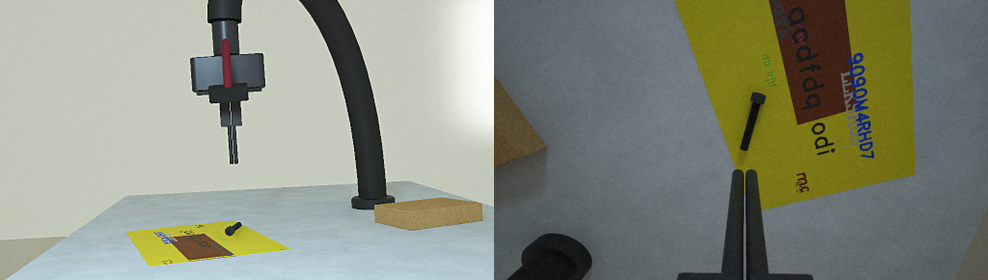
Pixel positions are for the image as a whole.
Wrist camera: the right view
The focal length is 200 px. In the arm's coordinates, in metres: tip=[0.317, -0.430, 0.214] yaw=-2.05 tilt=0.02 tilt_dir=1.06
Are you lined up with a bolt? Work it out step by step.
Bolt: at (752, 119)
Where the gripper would land: (745, 123)
Error right in the image ≈ 0.006 m
Error up in the image ≈ 0.008 m
Image right, in the arm's axes = (cos(yaw), sin(yaw)) = (cos(-2.05), sin(-2.05)) = (-0.461, -0.887)
Image up, in the arm's axes = (-sin(yaw), cos(yaw)) = (0.887, -0.461)
Move = error right × image right + error up × image up = 0.006 × (-0.461, -0.887) + 0.008 × (0.887, -0.461) = (0.004, -0.009) m
Target = tip + move = (0.317, -0.430) + (0.004, -0.009) = (0.321, -0.439) m
Distance to move = √(0.004² + (-0.009)²) = 0.010 m
Lined up (within 0.02 m)? 0.010 < 0.02, so yes
